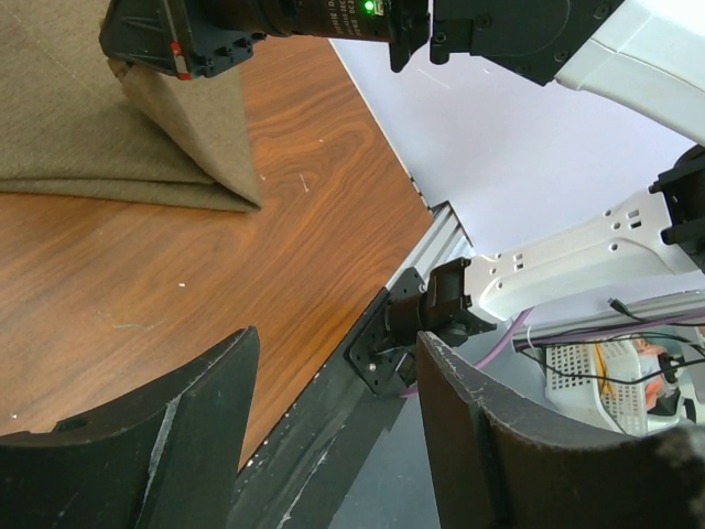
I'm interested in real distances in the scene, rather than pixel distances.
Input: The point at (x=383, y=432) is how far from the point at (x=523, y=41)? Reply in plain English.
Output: They're about 44.2 centimetres apart.
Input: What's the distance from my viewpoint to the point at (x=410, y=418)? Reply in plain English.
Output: 55.3 centimetres or so.
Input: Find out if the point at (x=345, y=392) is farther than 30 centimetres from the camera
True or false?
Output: true
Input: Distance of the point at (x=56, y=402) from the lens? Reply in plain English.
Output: It's 29.9 centimetres away.
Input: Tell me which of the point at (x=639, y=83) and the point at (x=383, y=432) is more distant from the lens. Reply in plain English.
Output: It would be the point at (x=383, y=432).
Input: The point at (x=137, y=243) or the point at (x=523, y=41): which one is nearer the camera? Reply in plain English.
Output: The point at (x=523, y=41), by the look of it.
